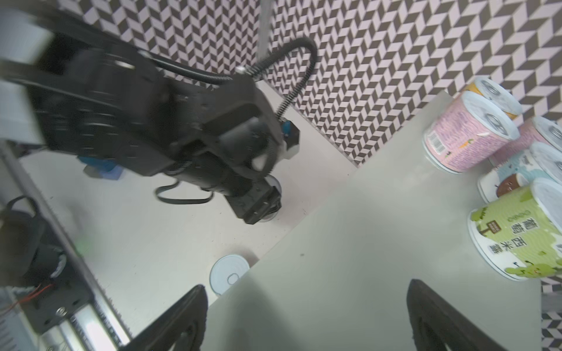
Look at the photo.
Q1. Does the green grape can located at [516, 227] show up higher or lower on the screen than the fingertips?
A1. higher

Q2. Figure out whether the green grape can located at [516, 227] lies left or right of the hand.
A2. right

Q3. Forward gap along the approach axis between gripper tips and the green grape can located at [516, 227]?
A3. 7.5 cm

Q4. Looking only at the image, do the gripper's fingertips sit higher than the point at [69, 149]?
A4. no

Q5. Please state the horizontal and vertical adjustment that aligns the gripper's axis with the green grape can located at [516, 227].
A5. right by 20.0 cm, down by 2.4 cm

